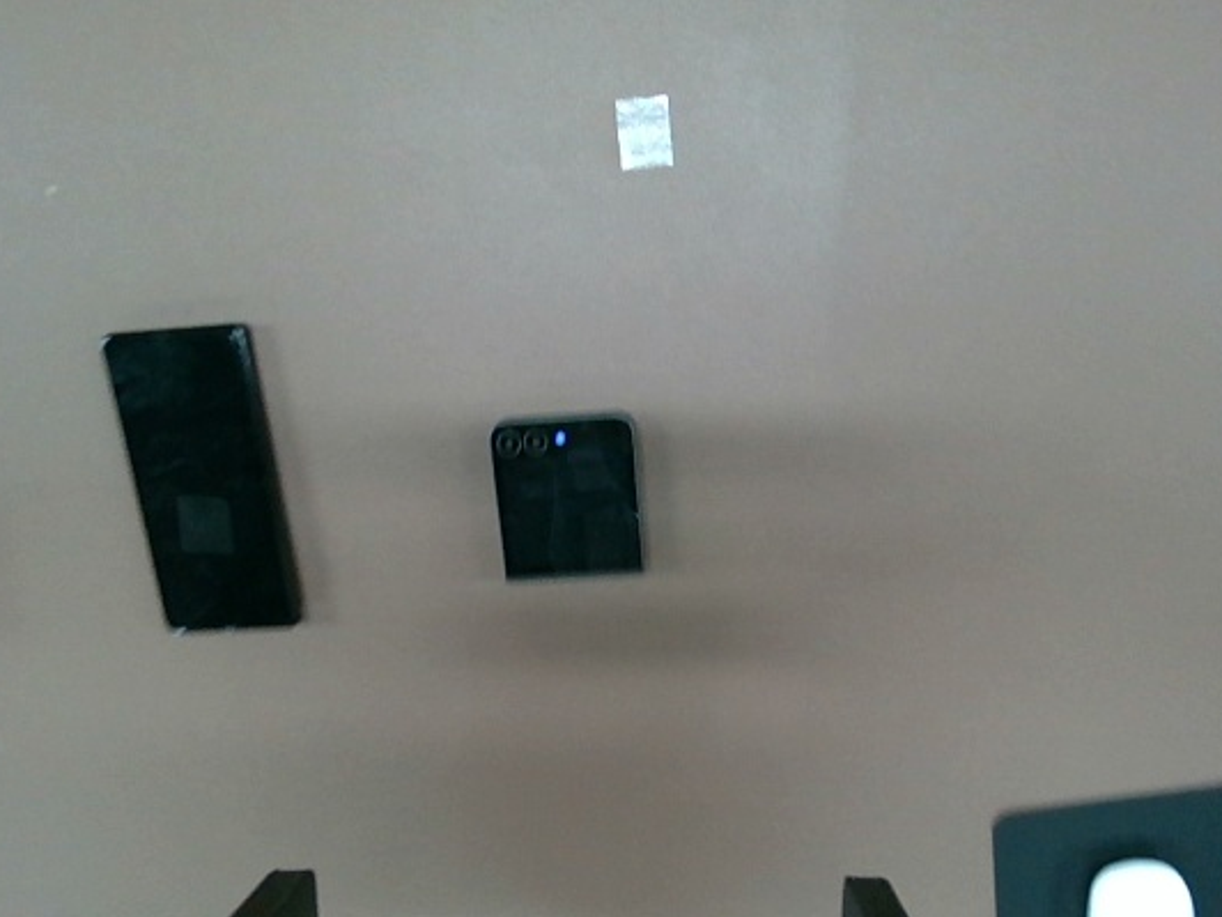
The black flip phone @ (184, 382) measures 7.5 cm across.
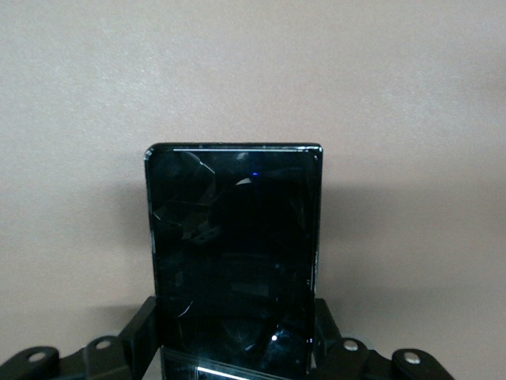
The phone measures 6.7 cm across.
